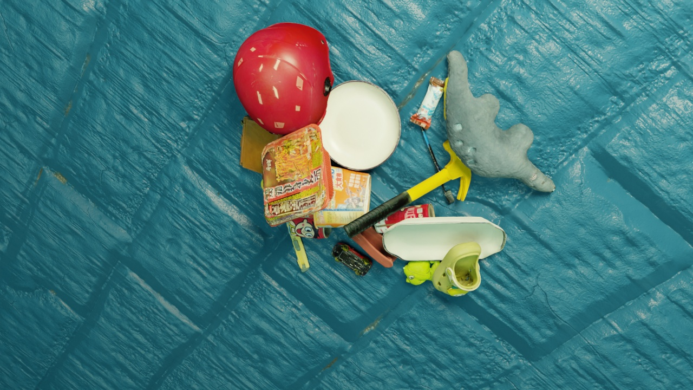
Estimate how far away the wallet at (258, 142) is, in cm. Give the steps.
Opposite edges: (262, 127), (241, 166)
Real size ≈ 10.4 cm
Size in pixels = √((262 - 241)² + (166 - 127)²) = 44 px
Focal length ≈ 500 px
Distance from the camera = focal length × real size / size in pixels = 500 × 10.4 / 44 = 118.2 cm
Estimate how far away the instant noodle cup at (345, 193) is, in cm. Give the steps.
Opposite edges: (338, 167), (338, 227)
Real size ≈ 13.5 cm
Size in pixels = 227 - 167 = 60 px
Distance from the camera = focal length × real size / size in pixels = 500 × 13.5 / 60 = 112.5 cm
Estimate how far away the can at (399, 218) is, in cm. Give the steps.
Opposite edges: (374, 226), (433, 207)
Real size ≈ 14.3 cm
Size in pixels = √((433 - 374)² + (226 - 207)²) = 62 px
Distance from the camera = focal length × real size / size in pixels = 500 × 14.3 / 62 = 115.3 cm
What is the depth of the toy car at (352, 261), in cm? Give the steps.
Opposite edges: (333, 246), (369, 270)
Real size ≈ 10.6 cm
Size in pixels = √((369 - 333)² + (270 - 246)²) = 43 px
Distance from the camera = focal length × real size / size in pixels = 500 × 10.6 / 43 = 123.3 cm
